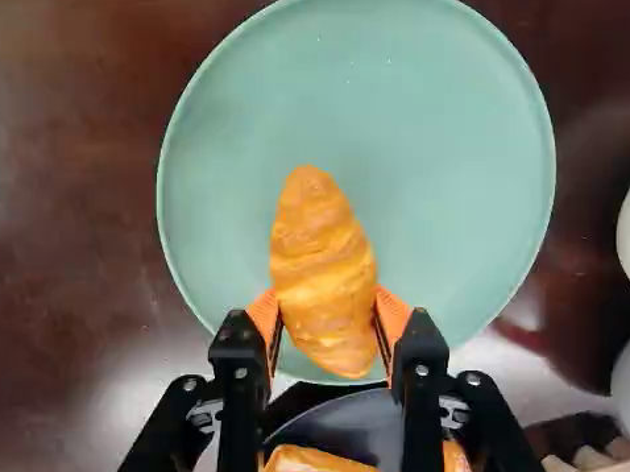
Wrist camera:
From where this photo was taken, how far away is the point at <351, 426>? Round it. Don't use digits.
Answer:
Twenty-seven centimetres
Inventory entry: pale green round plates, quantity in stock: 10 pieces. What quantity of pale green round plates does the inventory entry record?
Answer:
The entry records 10 pieces in stock.
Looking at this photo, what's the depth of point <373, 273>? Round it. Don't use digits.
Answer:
Seventeen centimetres
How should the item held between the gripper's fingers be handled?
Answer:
Gently, with a light grip.
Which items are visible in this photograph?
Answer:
A green plate, a croissant, a dark dish holding another orange-brown item, a brown surface and a black gripper with orange pads are visible.
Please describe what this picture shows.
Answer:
A robotic gripper is holding a croissant over a round, pale green plate on a glossy dark brown surface, with a dark dish partly visible beneath the gripper.
